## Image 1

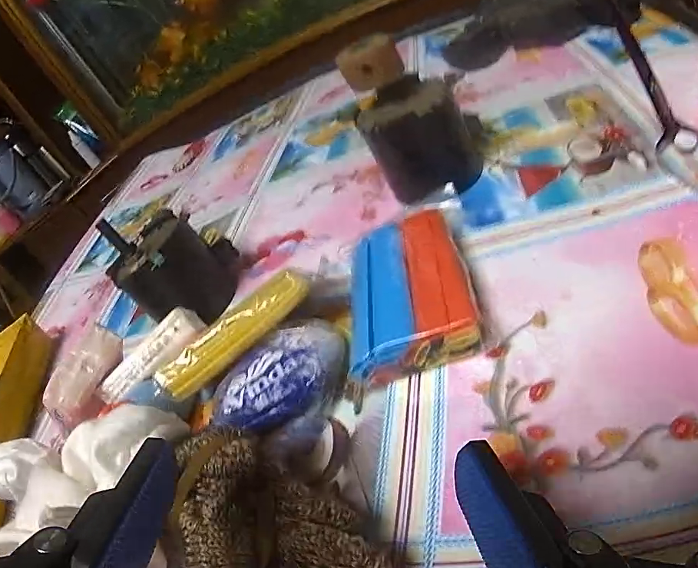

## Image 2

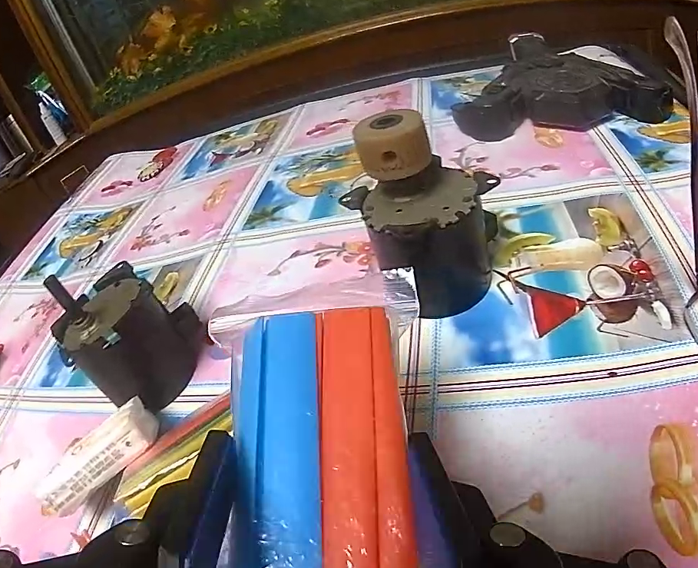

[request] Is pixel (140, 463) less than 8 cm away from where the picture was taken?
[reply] No
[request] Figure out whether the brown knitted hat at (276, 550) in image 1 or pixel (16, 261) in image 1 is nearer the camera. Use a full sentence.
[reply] Looking at pixel (16, 261) in image 1 and the brown knitted hat at (276, 550) in image 1, the camera sits closer to the brown knitted hat at (276, 550) in image 1.
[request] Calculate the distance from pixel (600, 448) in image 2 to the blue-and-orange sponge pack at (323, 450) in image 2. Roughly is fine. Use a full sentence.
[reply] The straight-line distance between pixel (600, 448) in image 2 and the blue-and-orange sponge pack at (323, 450) in image 2 is 12 cm.
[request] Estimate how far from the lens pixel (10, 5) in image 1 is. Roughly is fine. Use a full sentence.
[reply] The photo places pixel (10, 5) in image 1 at a depth of 109 cm.
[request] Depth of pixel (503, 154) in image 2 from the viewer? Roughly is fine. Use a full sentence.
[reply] Judging by eye, pixel (503, 154) in image 2 is 34 cm from the camera.
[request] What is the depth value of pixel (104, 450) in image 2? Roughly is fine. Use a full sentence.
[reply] The z-distance from the camera to pixel (104, 450) in image 2 is 18 cm.
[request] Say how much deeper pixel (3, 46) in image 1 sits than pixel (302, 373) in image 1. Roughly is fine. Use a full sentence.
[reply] The depth offset of pixel (3, 46) in image 1 relative to pixel (302, 373) in image 1 is 108 cm.
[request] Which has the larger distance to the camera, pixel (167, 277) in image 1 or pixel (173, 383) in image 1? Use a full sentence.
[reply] Of pixel (167, 277) in image 1 and pixel (173, 383) in image 1, the camera is farther from pixel (167, 277) in image 1.
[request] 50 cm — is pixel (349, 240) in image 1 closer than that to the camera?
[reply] Yes
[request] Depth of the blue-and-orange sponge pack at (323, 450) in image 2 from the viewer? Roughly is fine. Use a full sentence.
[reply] Judging by eye, the blue-and-orange sponge pack at (323, 450) in image 2 is 11 cm from the camera.
